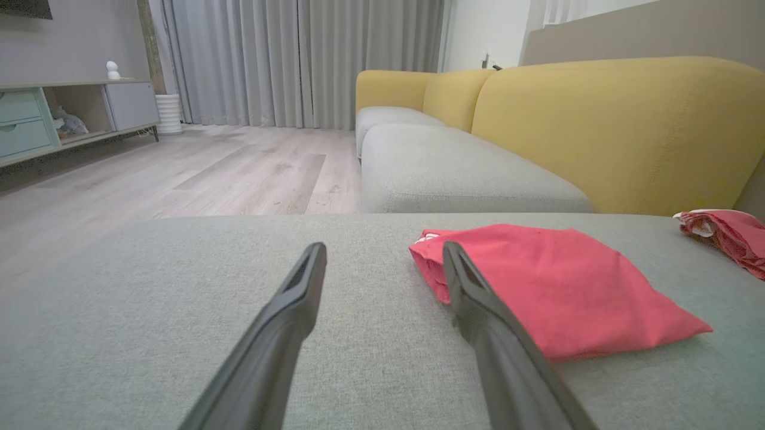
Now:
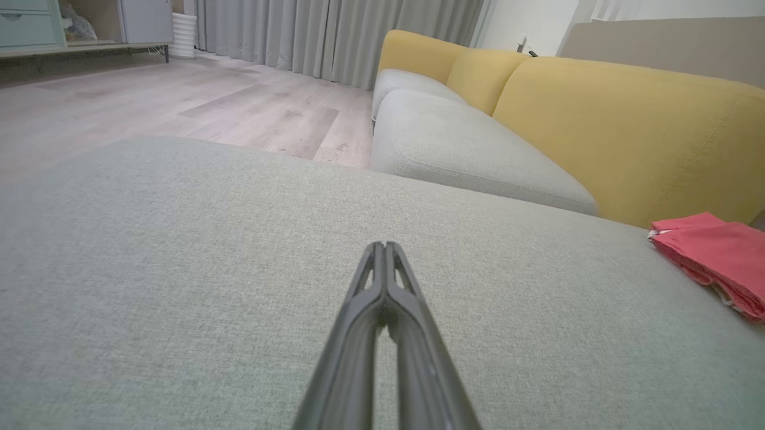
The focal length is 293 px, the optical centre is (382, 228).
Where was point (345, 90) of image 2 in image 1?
[328, 134]
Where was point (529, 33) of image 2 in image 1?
[490, 48]
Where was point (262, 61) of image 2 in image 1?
[246, 122]
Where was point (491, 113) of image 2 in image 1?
[470, 130]
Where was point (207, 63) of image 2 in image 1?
[195, 135]
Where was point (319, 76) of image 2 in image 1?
[302, 126]
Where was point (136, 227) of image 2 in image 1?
[136, 321]
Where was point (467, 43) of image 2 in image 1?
[434, 68]
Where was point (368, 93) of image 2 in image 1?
[351, 133]
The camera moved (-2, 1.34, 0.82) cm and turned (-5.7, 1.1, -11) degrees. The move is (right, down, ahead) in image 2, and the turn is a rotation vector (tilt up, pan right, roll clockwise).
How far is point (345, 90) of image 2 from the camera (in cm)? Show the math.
Match in image 1: (328, 134)
Lens distortion: small
Corrected for the turn = (328, 134) rotated by (5.7, -1.1, 11) degrees = (343, 91)
Disparity in x = 343 − 345 = -2 px, too small to triangulate
Estimated depth ≈ 302.5 cm
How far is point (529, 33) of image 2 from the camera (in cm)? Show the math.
Match in image 1: (490, 48)
Lens distortion: small
Corrected for the turn = (490, 48) rotated by (5.7, -1.1, 11) degrees = (528, 33)
Disparity in x = 528 − 529 = -1 px, too small to triangulate
Estimated depth ≈ 192.5 cm
